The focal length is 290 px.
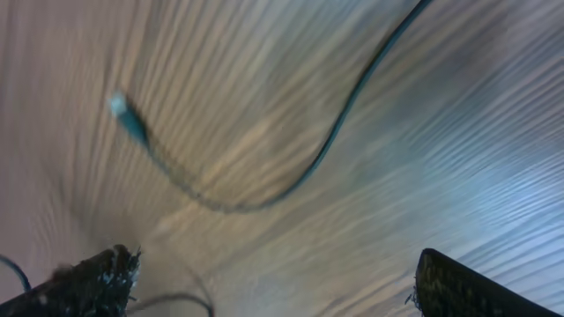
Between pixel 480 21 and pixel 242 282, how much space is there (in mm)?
285

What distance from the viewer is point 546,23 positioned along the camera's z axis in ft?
0.44

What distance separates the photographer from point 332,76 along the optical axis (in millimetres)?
176

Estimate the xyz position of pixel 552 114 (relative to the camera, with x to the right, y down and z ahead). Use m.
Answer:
(0.143, -0.022, 0.149)

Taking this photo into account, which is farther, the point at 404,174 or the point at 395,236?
the point at 395,236

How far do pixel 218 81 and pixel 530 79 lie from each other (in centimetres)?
18.2

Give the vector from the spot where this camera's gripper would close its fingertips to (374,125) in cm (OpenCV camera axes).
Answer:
(6.0, -5.5, 8.6)

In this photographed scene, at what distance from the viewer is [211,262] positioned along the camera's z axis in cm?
29.7

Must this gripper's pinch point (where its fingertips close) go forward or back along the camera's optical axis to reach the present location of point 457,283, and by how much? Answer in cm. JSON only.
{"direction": "back", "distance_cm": 2.0}

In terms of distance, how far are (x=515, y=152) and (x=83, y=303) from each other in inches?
8.24

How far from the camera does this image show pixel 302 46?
0.572 ft

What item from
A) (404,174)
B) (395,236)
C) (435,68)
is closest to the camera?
(435,68)

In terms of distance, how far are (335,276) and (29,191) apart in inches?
15.02

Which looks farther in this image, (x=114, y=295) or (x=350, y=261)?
(x=350, y=261)

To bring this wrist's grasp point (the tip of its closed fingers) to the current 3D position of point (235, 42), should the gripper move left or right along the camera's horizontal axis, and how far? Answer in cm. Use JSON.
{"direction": "left", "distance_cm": 2.8}

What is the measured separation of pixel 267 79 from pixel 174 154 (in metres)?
0.11

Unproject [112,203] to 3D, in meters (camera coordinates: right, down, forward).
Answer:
(-0.181, 0.051, 0.308)

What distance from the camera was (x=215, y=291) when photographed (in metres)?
0.32

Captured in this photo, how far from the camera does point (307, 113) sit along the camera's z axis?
0.630 feet

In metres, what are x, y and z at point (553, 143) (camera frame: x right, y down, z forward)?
(0.149, -0.008, 0.154)

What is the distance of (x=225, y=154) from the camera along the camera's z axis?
229 mm

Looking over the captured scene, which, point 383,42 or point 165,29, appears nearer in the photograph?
point 383,42

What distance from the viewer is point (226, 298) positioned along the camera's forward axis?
0.32 meters

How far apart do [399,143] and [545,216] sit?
9.6cm

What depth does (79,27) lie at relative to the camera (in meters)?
0.22

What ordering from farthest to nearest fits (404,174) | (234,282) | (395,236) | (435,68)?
(234,282) > (395,236) > (404,174) > (435,68)

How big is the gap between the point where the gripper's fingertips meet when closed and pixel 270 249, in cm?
17.3
